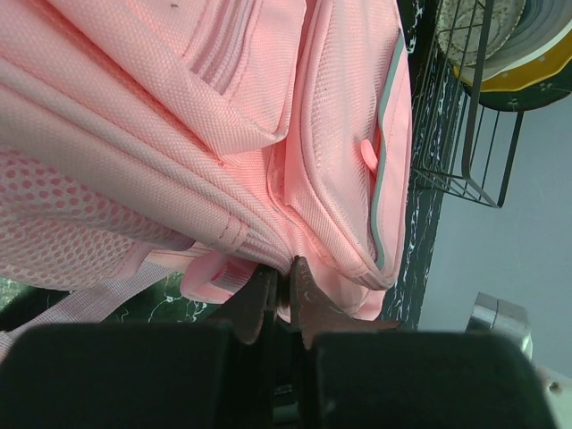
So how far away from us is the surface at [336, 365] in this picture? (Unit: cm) Close to 3.3 cm.
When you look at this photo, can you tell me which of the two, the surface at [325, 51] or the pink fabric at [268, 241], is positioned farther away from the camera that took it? The surface at [325, 51] is further away.
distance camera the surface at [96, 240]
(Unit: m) Approximately 0.126 m.
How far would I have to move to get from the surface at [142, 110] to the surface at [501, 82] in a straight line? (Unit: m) It's about 0.605 m.
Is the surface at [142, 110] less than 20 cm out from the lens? Yes.
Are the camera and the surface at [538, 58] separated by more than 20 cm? Yes.
